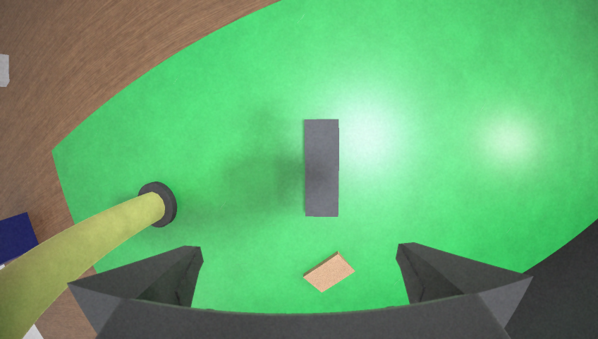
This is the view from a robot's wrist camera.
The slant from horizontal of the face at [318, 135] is 0°.
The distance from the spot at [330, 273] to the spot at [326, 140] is 23.8 centimetres.
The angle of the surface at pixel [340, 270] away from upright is 75°.
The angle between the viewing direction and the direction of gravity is 10°.
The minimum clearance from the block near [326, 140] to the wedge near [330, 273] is 7.3 centimetres.
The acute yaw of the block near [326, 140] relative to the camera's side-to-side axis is 89°.
